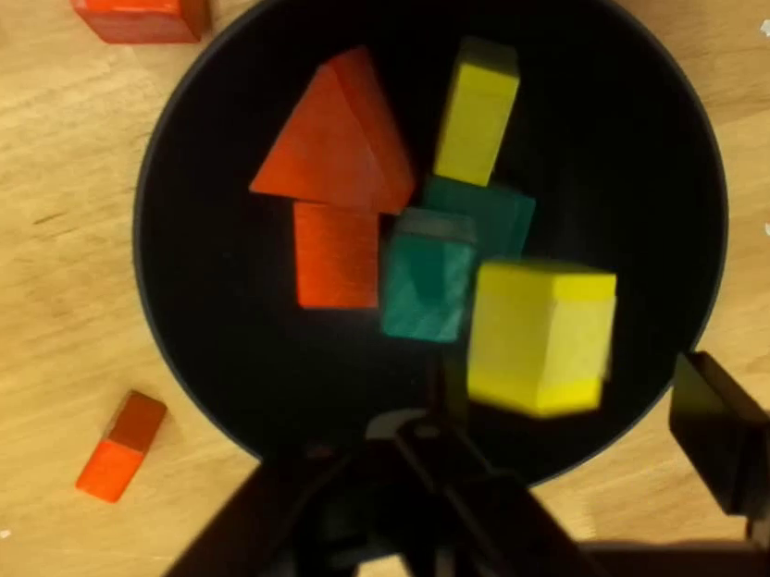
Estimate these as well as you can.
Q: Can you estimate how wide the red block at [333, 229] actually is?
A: 25 mm
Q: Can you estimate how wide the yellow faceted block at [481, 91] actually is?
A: 19 mm
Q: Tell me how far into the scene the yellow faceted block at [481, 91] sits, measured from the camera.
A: 201 mm
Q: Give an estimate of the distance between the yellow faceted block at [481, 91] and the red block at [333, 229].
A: 61 mm
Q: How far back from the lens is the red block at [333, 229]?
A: 212 mm
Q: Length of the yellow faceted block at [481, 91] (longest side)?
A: 43 mm
